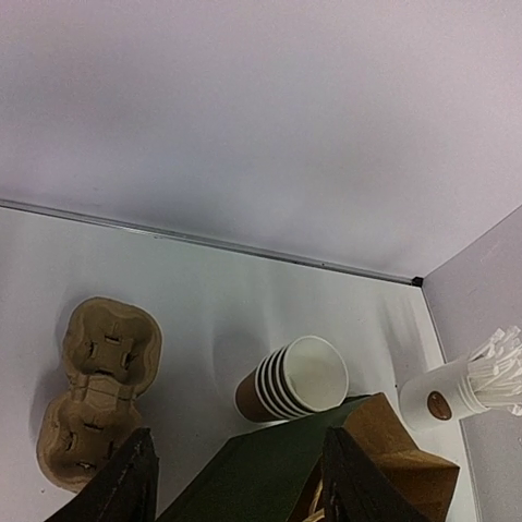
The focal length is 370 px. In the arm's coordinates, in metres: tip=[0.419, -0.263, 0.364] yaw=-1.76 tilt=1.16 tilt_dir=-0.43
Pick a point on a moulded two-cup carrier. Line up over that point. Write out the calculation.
Moulded two-cup carrier: at (113, 338)
Going straight down, the gripper lands at: (90, 473)
Gap right in the picture ≈ 0.002 m
Gap up in the picture ≈ 0.161 m
Picture right, in the arm's axes = (cos(yaw), sin(yaw)) = (cos(-1.76), sin(-1.76)) = (-0.188, -0.982)
Picture up, in the arm's axes = (-sin(yaw), cos(yaw)) = (0.982, -0.188)
Move = gap right × picture right + gap up × picture up = 0.002 × (-0.188, -0.982) + 0.161 × (0.982, -0.188) = (0.158, -0.032) m
Target = tip + move = (0.419, -0.263) + (0.158, -0.032) = (0.577, -0.295) m
Distance to move = √(0.158² + (-0.032)²) = 0.161 m
Already lined up (within 0.02 m)? 0.161 ≥ 0.02, so no
